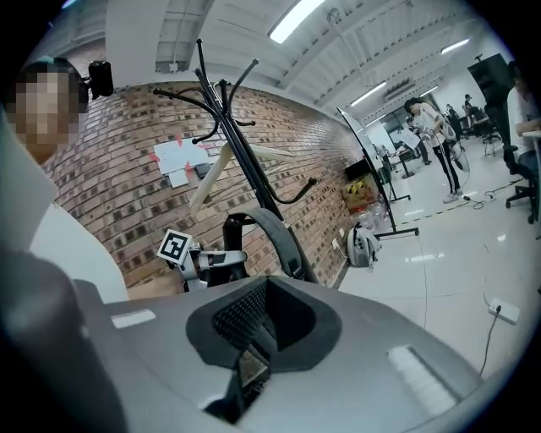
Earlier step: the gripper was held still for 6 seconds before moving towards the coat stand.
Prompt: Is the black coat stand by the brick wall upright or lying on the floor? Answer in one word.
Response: Tilted

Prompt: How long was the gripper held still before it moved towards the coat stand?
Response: 6 seconds

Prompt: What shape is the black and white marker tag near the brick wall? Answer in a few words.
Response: Square

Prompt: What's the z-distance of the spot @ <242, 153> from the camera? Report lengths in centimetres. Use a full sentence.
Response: The distance from the camera to the spot @ <242, 153> is 33.2 centimetres.

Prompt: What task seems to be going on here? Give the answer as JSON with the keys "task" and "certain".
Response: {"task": "handling a bag by its strap near a coat stand", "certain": false}

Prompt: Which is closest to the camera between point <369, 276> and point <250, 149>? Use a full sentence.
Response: Looking at point <369, 276> and point <250, 149>, the camera sits closer to point <250, 149>.

